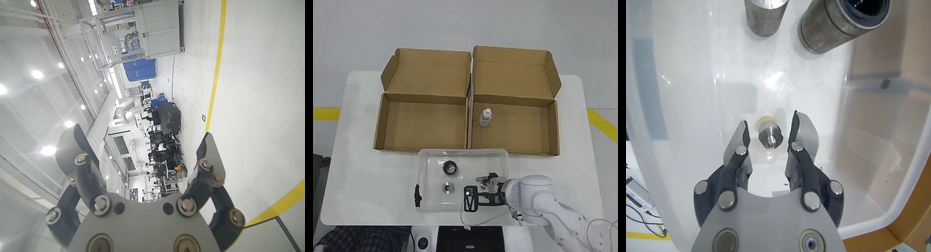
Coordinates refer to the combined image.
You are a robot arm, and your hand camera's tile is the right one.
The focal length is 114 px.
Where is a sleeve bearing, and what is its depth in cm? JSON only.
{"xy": [840, 24], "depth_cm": 7.4}
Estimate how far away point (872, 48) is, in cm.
11.1
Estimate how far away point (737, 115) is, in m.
0.151
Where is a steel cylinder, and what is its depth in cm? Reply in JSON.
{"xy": [764, 17], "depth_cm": 8.8}
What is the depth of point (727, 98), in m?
0.143
